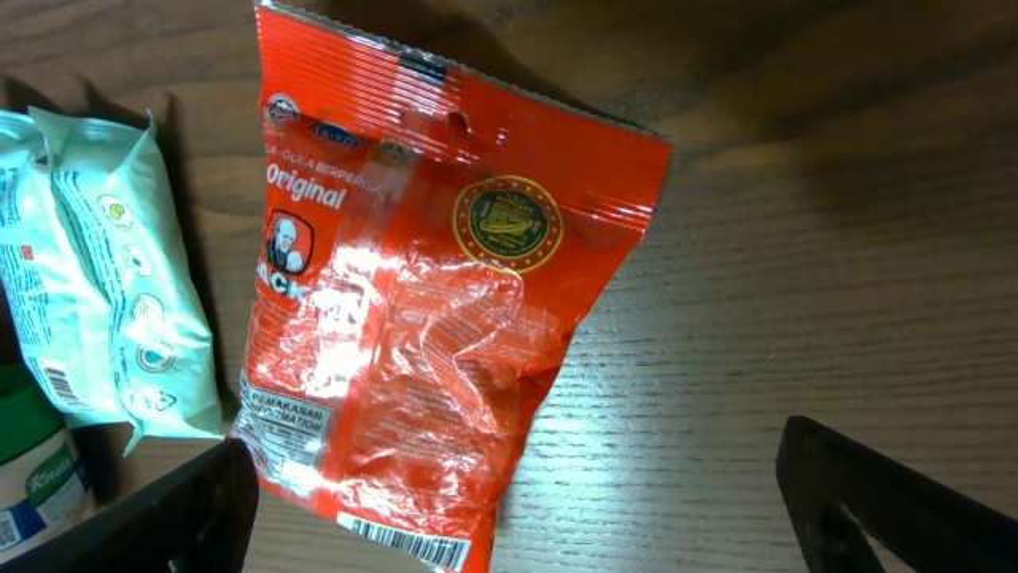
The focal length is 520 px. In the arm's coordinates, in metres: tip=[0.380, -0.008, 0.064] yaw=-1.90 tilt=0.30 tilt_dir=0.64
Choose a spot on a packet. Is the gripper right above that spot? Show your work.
Packet: pixel (115, 336)
Spot straight below the gripper: (553, 357)
Error right in the picture ≈ -0.163 m
Error up in the picture ≈ -0.010 m (as if seen from straight overhead; perspective puts the point's pixel above the landing spot)
Picture right, in the arm's axes = (cos(yaw), sin(yaw)) = (cos(-1.90), sin(-1.90)) = (-0.323, -0.946)
Picture up, in the arm's axes = (-sin(yaw), cos(yaw)) = (0.946, -0.323)
Move = error right × picture right + error up × picture up = -0.163 × (-0.323, -0.946) + (-0.010) × (0.946, -0.323) = (0.043, 0.157) m
Target = tip + move = (0.380, -0.008) + (0.043, 0.157) = (0.423, 0.149) m
Distance to move = √(0.043² + 0.157²) = 0.163 m
Lined up (within 0.02 m)? 0.163 ≥ 0.02, so no
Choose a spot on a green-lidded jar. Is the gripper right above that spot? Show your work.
Green-lidded jar: pixel (48, 503)
Spot straight below the gripper: (553, 357)
Error right in the picture ≈ -0.207 m
Error up in the picture ≈ -0.086 m
Picture right, in the arm's axes = (cos(yaw), sin(yaw)) = (cos(-1.90), sin(-1.90)) = (-0.323, -0.946)
Picture up, in the arm's axes = (-sin(yaw), cos(yaw)) = (0.946, -0.323)
Move = error right × picture right + error up × picture up = -0.207 × (-0.323, -0.946) + (-0.086) × (0.946, -0.323) = (-0.014, 0.224) m
Target = tip + move = (0.380, -0.008) + (-0.014, 0.224) = (0.366, 0.216) m
Distance to move = √((-0.014)² + 0.224²) = 0.224 m
Lined up (within 0.02 m)? 0.224 ≥ 0.02, so no
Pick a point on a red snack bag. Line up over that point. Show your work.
Red snack bag: pixel (465, 196)
Spot straight below the gripper: (553, 357)
Error right in the picture ≈ -0.024 m
Error up in the picture ≈ 0.046 m
Picture right, in the arm's axes = (cos(yaw), sin(yaw)) = (cos(-1.90), sin(-1.90)) = (-0.323, -0.946)
Picture up, in the arm's axes = (-sin(yaw), cos(yaw)) = (0.946, -0.323)
Move = error right × picture right + error up × picture up = -0.024 × (-0.323, -0.946) + 0.046 × (0.946, -0.323) = (0.051, 0.008) m
Target = tip + move = (0.380, -0.008) + (0.051, 0.008) = (0.431, 0.000) m
Distance to move = √(0.051² + 0.008²) = 0.052 m
Lined up before moving (within 0.02 m)? 0.052 ≥ 0.02, so no
